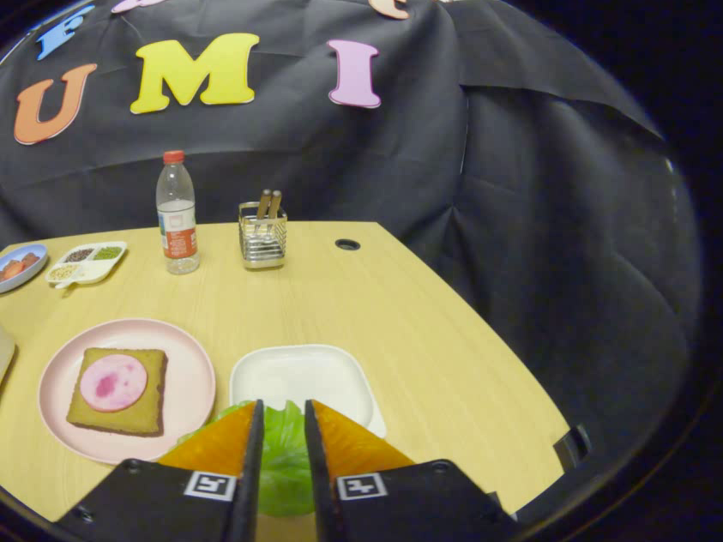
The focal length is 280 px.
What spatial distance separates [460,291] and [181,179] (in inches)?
35.95

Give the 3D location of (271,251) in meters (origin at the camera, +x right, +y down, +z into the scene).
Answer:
(-0.152, -0.039, 0.453)

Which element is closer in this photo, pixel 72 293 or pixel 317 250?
pixel 72 293

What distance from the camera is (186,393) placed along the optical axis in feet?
0.67

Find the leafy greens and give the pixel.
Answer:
(283,466)

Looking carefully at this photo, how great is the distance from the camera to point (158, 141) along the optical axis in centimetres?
51.9

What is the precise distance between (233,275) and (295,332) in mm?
181

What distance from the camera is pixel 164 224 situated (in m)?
0.34

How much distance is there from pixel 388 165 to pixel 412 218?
222 mm

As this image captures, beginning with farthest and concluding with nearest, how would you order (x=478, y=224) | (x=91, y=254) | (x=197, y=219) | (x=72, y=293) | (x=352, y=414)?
(x=478, y=224) > (x=197, y=219) > (x=91, y=254) > (x=72, y=293) > (x=352, y=414)

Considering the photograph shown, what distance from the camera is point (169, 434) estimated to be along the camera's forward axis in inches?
6.24

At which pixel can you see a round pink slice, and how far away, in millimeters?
[113, 382], 167 millimeters

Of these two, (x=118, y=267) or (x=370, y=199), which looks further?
(x=370, y=199)

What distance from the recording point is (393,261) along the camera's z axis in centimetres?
57.3

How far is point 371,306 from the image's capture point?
422 mm

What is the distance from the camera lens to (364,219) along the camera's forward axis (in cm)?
92.0

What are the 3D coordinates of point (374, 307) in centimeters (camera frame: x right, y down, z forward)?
(2.1, 6.3, 42.1)

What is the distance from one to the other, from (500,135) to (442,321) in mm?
734

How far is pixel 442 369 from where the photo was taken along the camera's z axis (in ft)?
1.06
